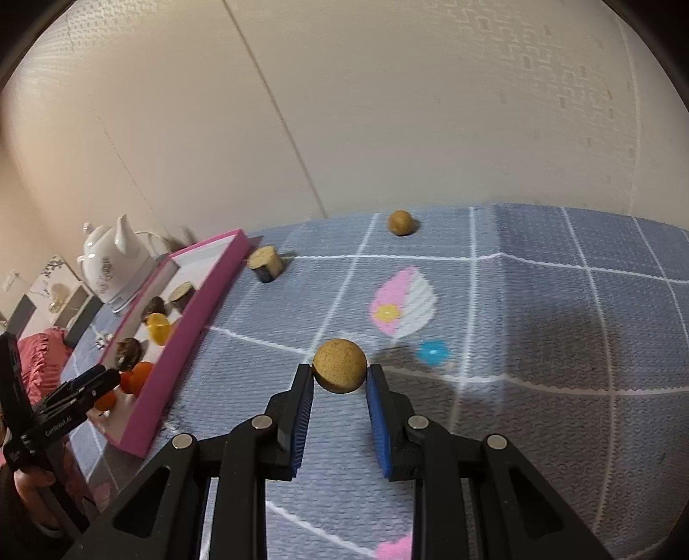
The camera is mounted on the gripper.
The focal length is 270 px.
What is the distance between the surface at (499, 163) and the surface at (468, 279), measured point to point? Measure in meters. 0.133 m
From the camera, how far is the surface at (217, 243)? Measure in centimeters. 35.4 cm
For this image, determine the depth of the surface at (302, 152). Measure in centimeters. 27.1 cm
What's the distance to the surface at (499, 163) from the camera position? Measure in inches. 7.8 in
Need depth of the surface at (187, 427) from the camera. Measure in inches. 6.8 in
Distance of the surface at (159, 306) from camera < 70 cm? yes
